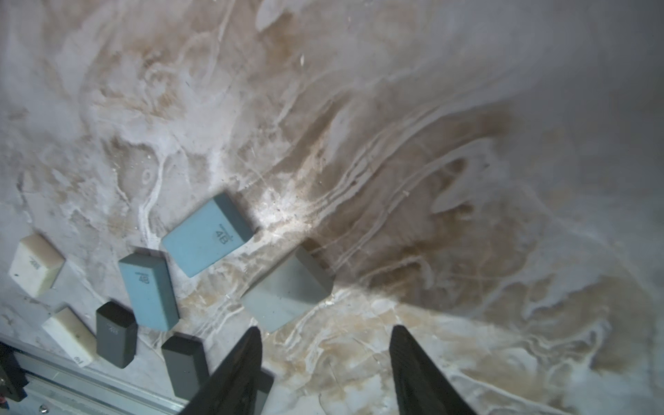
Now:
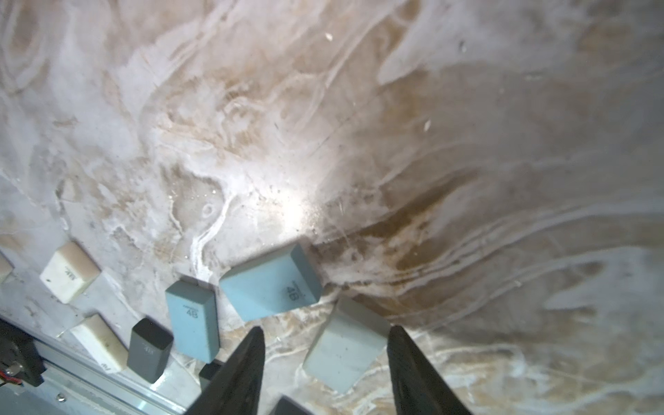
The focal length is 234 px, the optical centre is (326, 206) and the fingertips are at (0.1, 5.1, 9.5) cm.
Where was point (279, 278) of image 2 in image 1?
[209, 225]
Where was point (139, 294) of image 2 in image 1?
[101, 276]
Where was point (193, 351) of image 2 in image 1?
[152, 321]
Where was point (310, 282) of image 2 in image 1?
[236, 224]
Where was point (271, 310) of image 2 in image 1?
[209, 259]
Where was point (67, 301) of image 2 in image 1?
[36, 295]
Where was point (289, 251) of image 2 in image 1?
[214, 197]
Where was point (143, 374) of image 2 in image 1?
[113, 360]
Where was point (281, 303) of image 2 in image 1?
[215, 249]
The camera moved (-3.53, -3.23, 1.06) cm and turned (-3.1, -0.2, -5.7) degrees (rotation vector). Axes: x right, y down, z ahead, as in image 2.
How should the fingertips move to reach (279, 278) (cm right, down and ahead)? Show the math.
In image 1: (209, 225)
Lens distortion: small
Without the rotation = (209, 225) rotated by (3.1, 0.2, 5.7) degrees = (210, 201)
Shift in y = 201 − 278 = -77 px
Pixels from centre = 201 − 206 = -5 px
Depth = (focal length × move down − pixels from centre × move ahead) ÷ shift = (234 × (-3.23) − (-5) × 1.06) ÷ (-77) = (-755.82 − (-5.3)) ÷ (-77) = -750.52 ÷ (-77) = 9.7 cm
Right of the camera ≈ -2.0 cm
Down from the camera ≈ 2.8 cm
From the fingertips = (right, down, depth) − fingertips = (-2.0, 2.8, 9.7) − (0.1, 5.1, 9.5) = (-2.1, -2.3, 0.2) cm
If I closed now, would that point be between the fingertips? no
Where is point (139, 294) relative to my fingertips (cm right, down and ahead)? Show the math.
In image 1: (101, 276)
Lens distortion: small
Without the rotation = (101, 276) rotated by (3.1, 0.2, 5.7) degrees = (100, 240)
Shift in y = 240 − 294 = -54 px
Pixels from centre = 240 − 206 = 34 px
Depth = (focal length × move down − pixels from centre × move ahead) ÷ shift = (234 × (-3.23) − 34 × 1.06) ÷ (-54) = (-755.82 − 36.04) ÷ (-54) = -791.86 ÷ (-54) = 14.7 cm
Right of the camera ≈ -11.8 cm
Down from the camera ≈ 5.2 cm
From the fingertips = (right, down, depth) − fingertips = (-11.8, 5.2, 14.7) − (0.1, 5.1, 9.5) = (-11.9, 0.1, 5.2) cm
If I closed now, would that point be between the fingertips? no
